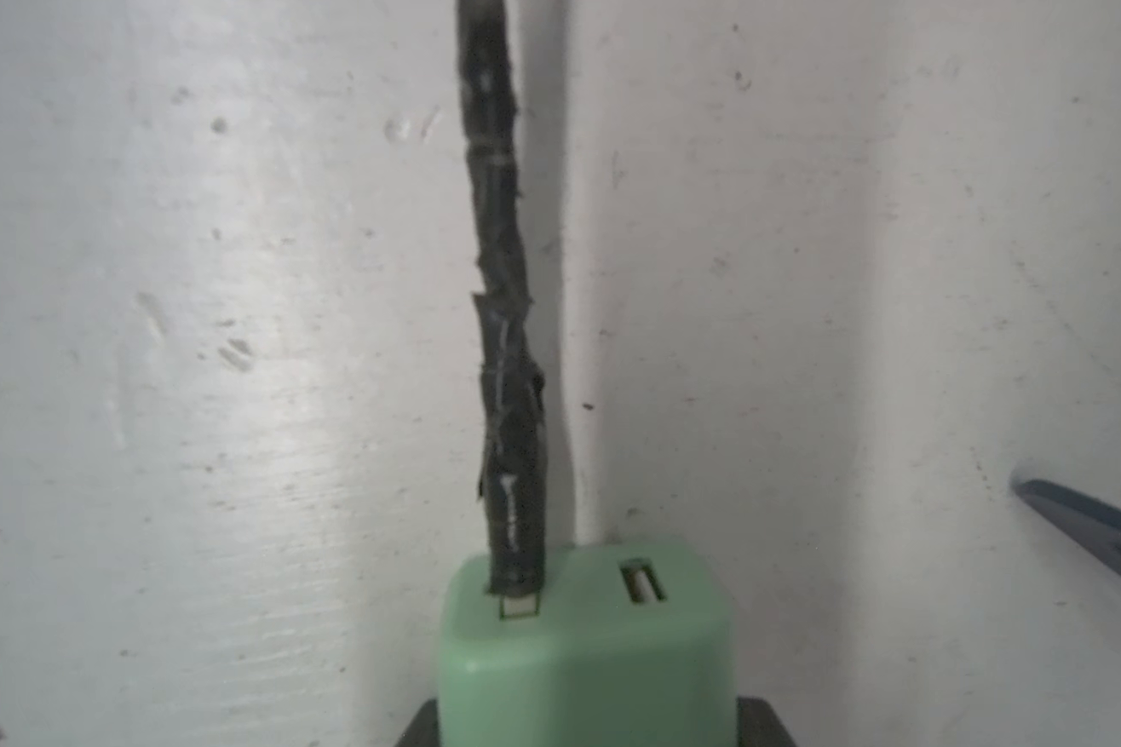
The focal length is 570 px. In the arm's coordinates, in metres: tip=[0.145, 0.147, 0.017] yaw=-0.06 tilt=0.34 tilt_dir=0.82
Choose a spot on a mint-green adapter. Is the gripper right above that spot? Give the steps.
Mint-green adapter: pixel (585, 712)
Spot straight below the gripper: (581, 718)
Offset right in the picture ≈ -0.006 m
Offset up in the picture ≈ 0.019 m
Picture right, in the arm's axes = (cos(yaw), sin(yaw)) = (cos(-0.06), sin(-0.06)) = (0.998, -0.060)
Picture up, in the arm's axes = (-sin(yaw), cos(yaw)) = (0.060, 0.998)
Move = offset right × picture right + offset up × picture up = -0.006 × (0.998, -0.060) + 0.019 × (0.060, 0.998) = (-0.005, 0.019) m
New position = tip + move = (0.145, 0.147) + (-0.005, 0.019) = (0.140, 0.166) m
Distance to move = √((-0.005)² + 0.019²) = 0.01965 m
Lined up (within 0.02 m)? 0.01965 < 0.02, so yes
